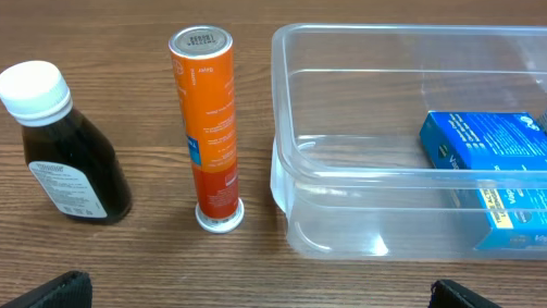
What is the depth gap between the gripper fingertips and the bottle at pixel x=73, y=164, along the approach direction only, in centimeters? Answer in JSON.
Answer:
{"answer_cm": 10.9}
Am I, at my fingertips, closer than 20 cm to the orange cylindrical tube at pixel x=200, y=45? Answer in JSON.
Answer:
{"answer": true}
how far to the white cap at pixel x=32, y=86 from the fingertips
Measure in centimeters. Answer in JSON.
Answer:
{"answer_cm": 15.0}
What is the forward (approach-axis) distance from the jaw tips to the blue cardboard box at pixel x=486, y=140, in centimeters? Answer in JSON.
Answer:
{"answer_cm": 17.0}
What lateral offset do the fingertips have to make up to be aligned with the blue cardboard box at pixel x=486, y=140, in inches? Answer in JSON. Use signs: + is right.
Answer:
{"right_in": 6.6}
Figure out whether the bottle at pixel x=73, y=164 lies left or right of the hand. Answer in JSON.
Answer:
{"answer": "left"}
